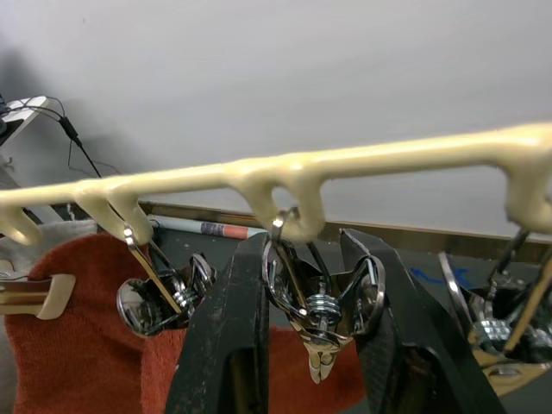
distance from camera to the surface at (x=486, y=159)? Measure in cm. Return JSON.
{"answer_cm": 7.1}

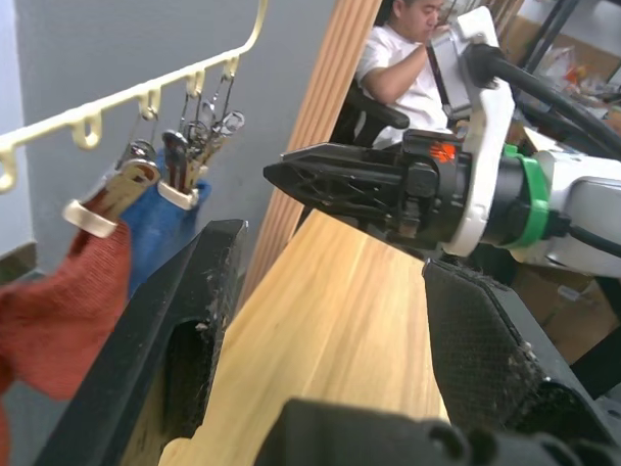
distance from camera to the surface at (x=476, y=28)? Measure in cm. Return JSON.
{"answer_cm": 17.3}

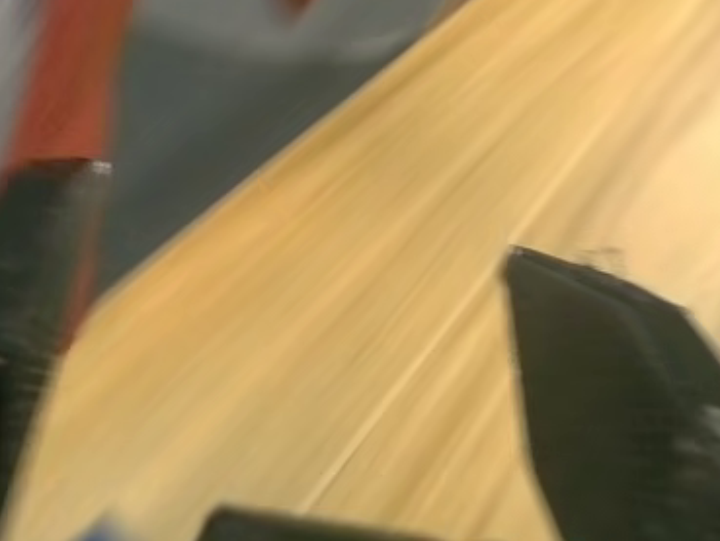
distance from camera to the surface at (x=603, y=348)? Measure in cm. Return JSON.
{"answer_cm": 8.8}

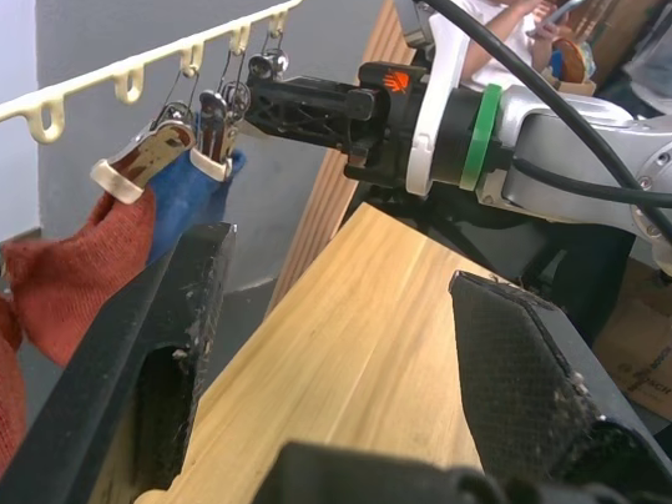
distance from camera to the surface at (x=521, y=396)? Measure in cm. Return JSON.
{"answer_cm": 7.6}

